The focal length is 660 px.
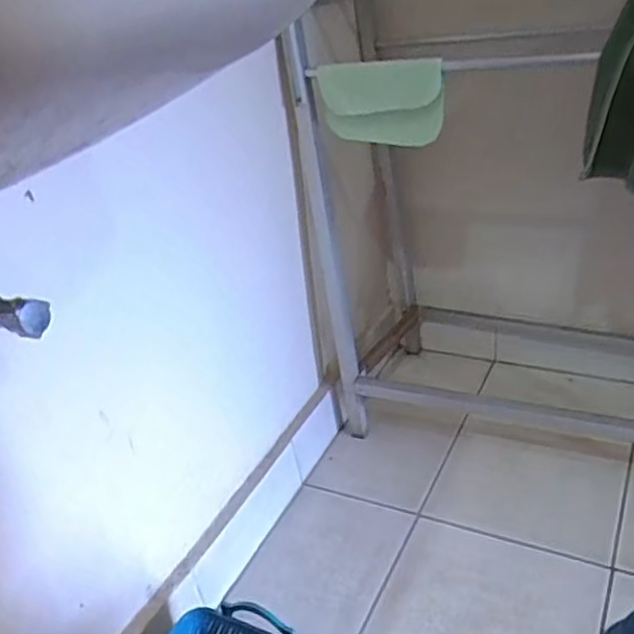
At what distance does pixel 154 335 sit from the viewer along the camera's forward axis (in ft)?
3.28

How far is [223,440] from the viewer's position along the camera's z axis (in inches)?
41.71

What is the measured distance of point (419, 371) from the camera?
1539 millimetres

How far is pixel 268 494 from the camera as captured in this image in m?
1.11

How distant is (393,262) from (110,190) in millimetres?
745

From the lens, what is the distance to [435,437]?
1257 millimetres

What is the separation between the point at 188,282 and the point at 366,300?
598 mm

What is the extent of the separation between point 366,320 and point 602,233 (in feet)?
1.80

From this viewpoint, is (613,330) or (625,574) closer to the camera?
(625,574)

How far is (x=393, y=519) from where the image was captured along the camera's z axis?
1111mm

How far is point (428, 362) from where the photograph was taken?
5.011 ft

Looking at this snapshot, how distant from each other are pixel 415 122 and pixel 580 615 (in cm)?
72.6

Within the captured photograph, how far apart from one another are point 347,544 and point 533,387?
0.58m

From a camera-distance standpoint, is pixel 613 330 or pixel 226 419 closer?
pixel 226 419

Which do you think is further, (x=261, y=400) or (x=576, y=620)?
(x=261, y=400)

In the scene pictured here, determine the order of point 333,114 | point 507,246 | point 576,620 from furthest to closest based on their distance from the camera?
point 507,246
point 333,114
point 576,620

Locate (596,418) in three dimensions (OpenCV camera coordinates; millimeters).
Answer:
(439, 159, 1036)

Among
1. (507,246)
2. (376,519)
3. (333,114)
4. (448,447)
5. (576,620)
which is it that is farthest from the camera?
(507,246)

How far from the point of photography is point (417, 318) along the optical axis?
1.48 metres

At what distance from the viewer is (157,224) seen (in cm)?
96.7

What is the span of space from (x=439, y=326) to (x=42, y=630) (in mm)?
988

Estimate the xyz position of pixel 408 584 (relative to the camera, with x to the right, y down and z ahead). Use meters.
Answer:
(0.136, 0.399, 0.987)

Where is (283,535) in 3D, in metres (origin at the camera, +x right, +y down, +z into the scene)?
(-0.056, 0.359, 1.086)
